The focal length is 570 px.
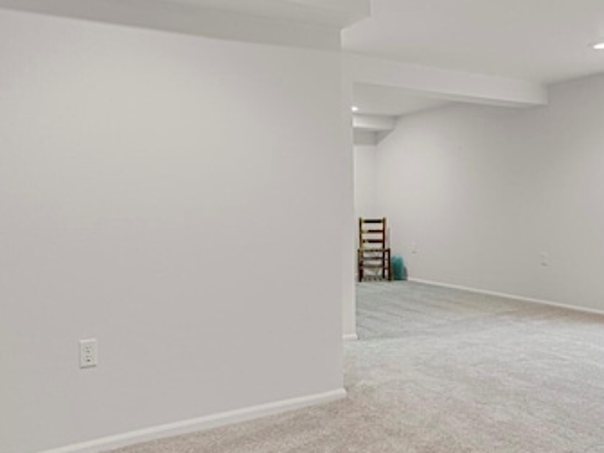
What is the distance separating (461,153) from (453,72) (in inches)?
71.6

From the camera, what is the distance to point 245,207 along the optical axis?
3012 mm

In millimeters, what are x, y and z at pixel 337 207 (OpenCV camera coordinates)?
(203, -114, 3277)

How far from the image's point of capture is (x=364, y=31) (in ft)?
13.7

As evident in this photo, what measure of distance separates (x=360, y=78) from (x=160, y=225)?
2797 millimetres

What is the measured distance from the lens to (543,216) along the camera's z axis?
614 centimetres

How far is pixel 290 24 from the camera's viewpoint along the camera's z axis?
3077mm

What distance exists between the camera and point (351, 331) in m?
4.76

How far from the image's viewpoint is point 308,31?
3.13 meters

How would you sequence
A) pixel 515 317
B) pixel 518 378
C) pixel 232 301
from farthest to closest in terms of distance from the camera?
pixel 515 317
pixel 518 378
pixel 232 301

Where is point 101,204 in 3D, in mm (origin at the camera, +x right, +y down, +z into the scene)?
(-931, -109, 2662)

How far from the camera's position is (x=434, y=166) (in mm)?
7572

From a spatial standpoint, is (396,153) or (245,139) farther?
(396,153)

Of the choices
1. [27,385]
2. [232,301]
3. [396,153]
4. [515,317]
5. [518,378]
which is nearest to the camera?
[27,385]

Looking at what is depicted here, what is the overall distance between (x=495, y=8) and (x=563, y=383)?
7.89 ft

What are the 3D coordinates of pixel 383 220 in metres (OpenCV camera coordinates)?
(1.22, -0.11, 8.44)

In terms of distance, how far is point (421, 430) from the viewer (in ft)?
9.26

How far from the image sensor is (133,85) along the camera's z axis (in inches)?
107

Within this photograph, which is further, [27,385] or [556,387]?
[556,387]

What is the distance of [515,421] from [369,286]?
4.69 m

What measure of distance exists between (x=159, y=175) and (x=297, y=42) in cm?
107

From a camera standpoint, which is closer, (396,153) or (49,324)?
(49,324)

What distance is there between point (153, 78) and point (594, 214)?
4.70m
